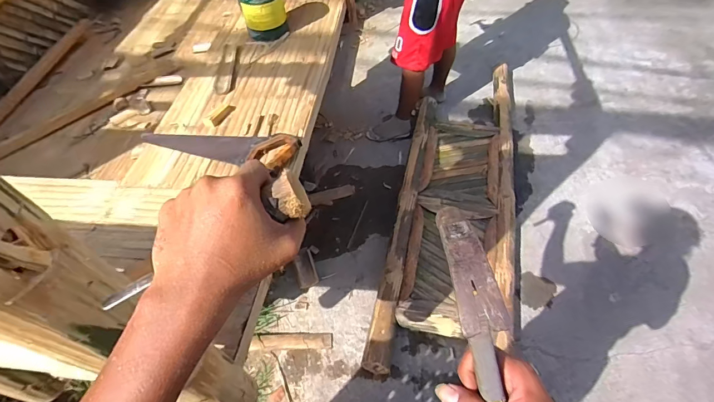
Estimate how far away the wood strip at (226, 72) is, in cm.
134.6
